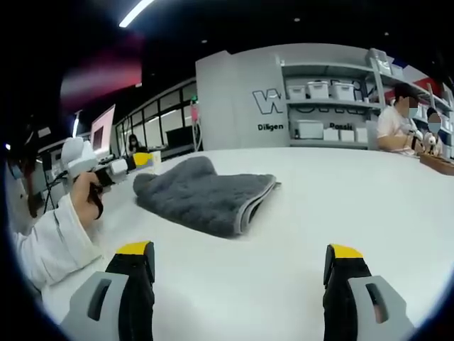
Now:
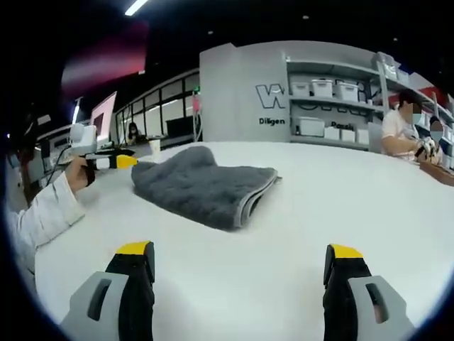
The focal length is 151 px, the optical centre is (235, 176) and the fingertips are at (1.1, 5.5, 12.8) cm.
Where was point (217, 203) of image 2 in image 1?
[217, 211]
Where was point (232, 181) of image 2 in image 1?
[231, 189]
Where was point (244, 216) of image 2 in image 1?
[243, 223]
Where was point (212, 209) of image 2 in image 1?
[212, 218]
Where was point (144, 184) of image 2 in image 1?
[146, 195]
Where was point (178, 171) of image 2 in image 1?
[178, 182]
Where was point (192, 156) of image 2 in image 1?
[192, 166]
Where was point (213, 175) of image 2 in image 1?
[213, 184]
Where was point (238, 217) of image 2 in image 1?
[238, 223]
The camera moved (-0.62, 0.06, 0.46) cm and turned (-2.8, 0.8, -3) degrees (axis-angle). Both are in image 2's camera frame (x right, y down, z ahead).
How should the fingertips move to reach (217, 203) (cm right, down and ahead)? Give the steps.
In image 1: (217, 211)
Lens distortion: small
Without the rotation = (217, 211) rotated by (2.8, -0.8, 3) degrees = (213, 202)
Shift in x = 213 - 217 = -4 px, too small to triangulate
Depth ≈ 19.5 cm
Right of the camera = (x - centre x) * depth / focal length = (217 - 235) * 19.5 / 151 = -2.3 cm
Down from the camera = (y - centre y) * depth / focal length = (203 - 176) * 19.5 / 151 = 3.5 cm
From the fingertips = (right, down, depth) - fingertips = (-2.3, 3.5, 19.5) - (1.1, 5.5, 12.8) = (-3.4, -2.0, 6.7) cm
Between the fingers? no
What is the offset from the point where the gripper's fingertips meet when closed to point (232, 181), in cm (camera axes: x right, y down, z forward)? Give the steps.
In image 1: (231, 189)
Lens distortion: small
Without the rotation = (231, 189) rotated by (2.8, -0.8, 3) degrees = (228, 181)
Shift in x = 228 - 232 = -4 px, too small to triangulate
Depth ≈ 25.5 cm
Right of the camera = (x - centre x) * depth / focal length = (232 - 235) * 25.5 / 151 = -0.5 cm
Down from the camera = (y - centre y) * depth / focal length = (181 - 176) * 25.5 / 151 = 0.8 cm
From the fingertips = (right, down, depth) - fingertips = (-0.5, 0.8, 25.5) - (1.1, 5.5, 12.8) = (-1.6, -4.7, 12.7) cm
Between the fingers? no
